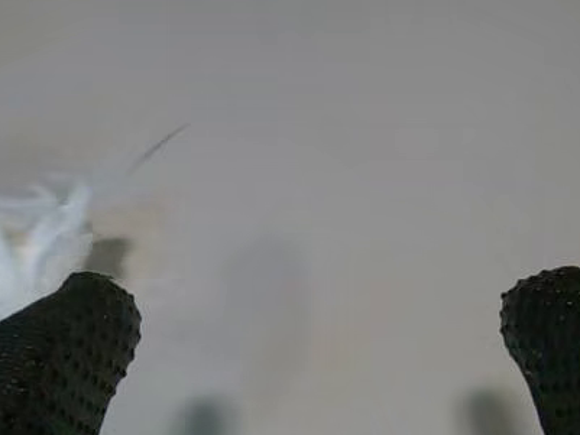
Using depth, how far is point 253,298 from point 399,379?
=> 0.053 m
Judging by depth only, is point 404,382 nearer to the viewer than point 330,266? (yes/no)
=> yes
Depth reading at point 399,379?
=> 0.168 m
Is the gap between the camera and point 281,331 smaller than 0.4 m? (yes/no)
=> yes
depth from camera for point 285,393
=> 0.165 m
Quick one: depth of point 253,298?
=> 0.190 m
Camera distance of point 197,237?
=> 0.209 m
